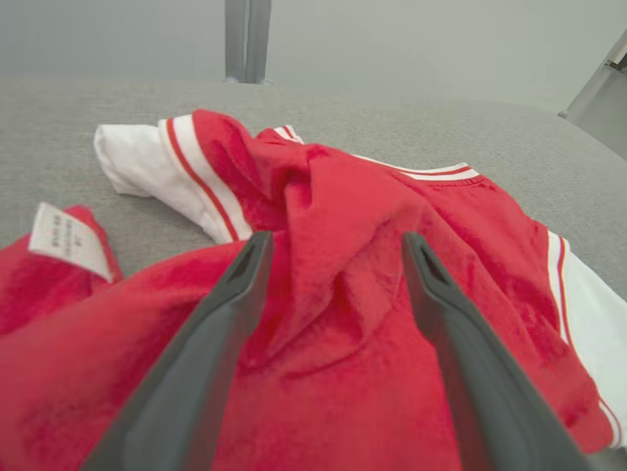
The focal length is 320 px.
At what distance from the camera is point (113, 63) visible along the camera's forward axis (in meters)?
0.537

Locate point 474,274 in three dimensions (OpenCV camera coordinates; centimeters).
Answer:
(9.2, 2.2, 17.8)

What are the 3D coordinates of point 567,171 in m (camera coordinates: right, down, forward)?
(0.298, -0.075, 0.349)

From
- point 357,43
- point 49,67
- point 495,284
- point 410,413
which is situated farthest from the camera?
point 357,43

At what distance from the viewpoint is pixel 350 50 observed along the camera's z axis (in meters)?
0.631

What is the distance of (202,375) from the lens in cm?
6.5

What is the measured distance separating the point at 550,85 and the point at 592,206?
77.6 centimetres

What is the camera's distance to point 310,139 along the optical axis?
0.270 metres

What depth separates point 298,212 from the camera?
0.123m

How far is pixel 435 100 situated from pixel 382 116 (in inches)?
5.49

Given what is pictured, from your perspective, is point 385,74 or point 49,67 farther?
point 385,74

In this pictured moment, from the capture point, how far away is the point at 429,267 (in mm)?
89

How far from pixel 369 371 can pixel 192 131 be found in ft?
0.456

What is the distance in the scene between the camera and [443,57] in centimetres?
69.3

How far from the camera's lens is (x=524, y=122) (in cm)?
43.5

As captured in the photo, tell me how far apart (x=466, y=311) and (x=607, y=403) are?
0.572ft

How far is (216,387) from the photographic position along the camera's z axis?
0.219 feet

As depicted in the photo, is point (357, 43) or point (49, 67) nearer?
point (49, 67)

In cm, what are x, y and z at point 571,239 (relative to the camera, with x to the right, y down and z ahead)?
(22.4, 0.4, 26.0)

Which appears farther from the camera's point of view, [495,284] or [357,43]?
[357,43]

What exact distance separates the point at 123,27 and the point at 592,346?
708 mm

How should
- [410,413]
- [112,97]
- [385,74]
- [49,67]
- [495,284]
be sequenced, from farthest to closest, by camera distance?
[385,74]
[49,67]
[112,97]
[495,284]
[410,413]

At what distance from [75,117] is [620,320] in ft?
1.396
